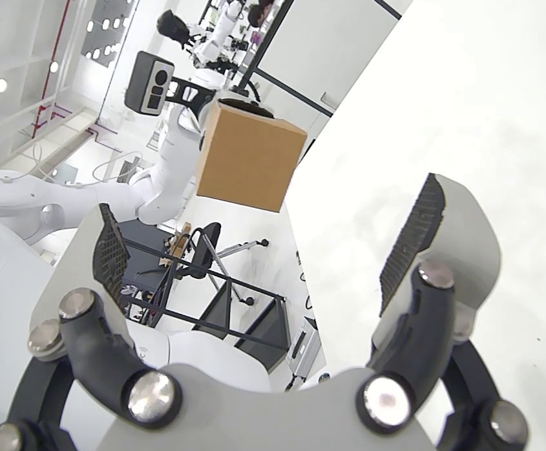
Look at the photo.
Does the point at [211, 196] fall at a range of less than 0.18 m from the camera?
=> No.
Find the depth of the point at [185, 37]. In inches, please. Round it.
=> 77
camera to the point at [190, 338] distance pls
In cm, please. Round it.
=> 52
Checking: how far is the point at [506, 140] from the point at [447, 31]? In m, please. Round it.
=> 0.28
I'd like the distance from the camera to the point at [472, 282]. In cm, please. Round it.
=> 8
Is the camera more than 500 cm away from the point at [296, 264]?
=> No.
